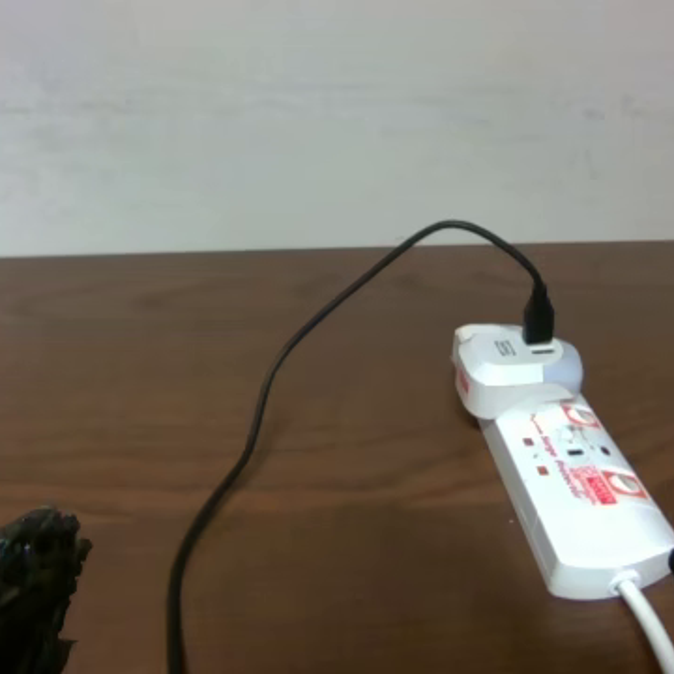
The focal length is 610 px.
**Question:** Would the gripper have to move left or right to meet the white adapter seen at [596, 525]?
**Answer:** right

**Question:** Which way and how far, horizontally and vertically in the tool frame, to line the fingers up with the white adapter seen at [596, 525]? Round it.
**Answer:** right 11 cm and down 13 cm

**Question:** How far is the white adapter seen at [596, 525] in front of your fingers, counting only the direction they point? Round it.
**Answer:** 15 cm

